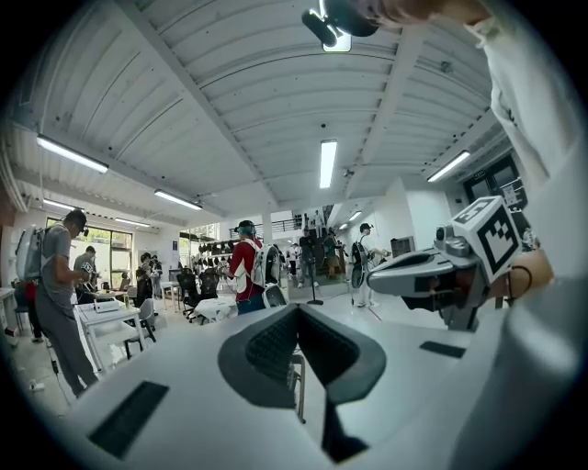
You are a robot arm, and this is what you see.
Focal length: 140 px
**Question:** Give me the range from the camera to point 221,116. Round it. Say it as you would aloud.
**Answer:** one hundred twenty-two centimetres

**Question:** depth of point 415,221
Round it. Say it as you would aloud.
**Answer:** two hundred fifty-eight centimetres

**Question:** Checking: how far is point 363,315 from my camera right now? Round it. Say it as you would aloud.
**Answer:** two hundred ten centimetres

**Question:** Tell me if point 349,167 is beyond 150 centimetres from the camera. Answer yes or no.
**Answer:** yes

